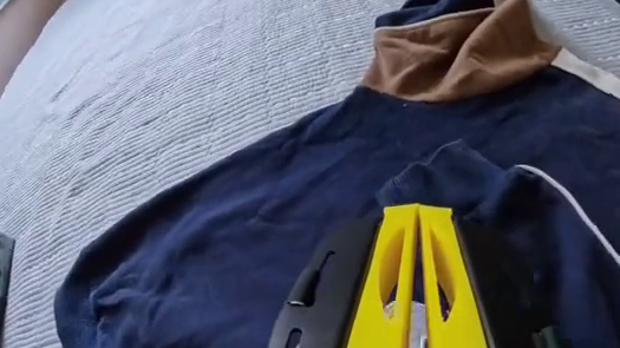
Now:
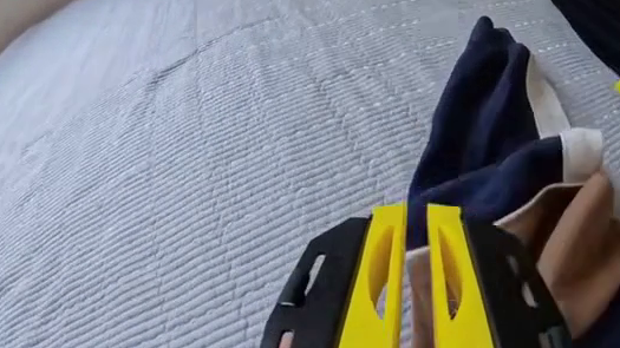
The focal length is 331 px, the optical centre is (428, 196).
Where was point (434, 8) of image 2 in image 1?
out of view
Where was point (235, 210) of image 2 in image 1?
[275, 35]
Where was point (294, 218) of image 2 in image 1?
[312, 36]
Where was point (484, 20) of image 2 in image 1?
out of view
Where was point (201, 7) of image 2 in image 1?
out of view
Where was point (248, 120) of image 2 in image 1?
out of view
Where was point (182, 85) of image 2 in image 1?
out of view
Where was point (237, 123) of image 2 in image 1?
out of view
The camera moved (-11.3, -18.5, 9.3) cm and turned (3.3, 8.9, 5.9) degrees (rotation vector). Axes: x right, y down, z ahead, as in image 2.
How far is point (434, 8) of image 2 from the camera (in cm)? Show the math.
Match in image 1: out of view, so can't triangulate
Depth by eye: about 47.9 cm
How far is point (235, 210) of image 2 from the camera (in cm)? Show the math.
Match in image 1: (275, 35)
Lens distortion: too large to triangulate
Depth by eye: about 27.5 cm
